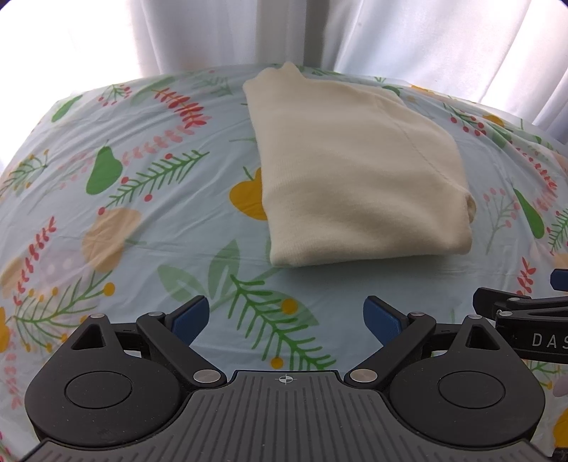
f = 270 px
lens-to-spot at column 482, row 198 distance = 0.268 m
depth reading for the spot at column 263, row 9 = 0.295 m
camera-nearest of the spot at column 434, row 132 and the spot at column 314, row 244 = the spot at column 314, row 244
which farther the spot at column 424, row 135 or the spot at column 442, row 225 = the spot at column 424, row 135
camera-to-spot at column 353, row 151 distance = 0.226 m
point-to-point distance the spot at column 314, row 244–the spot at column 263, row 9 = 0.368 m
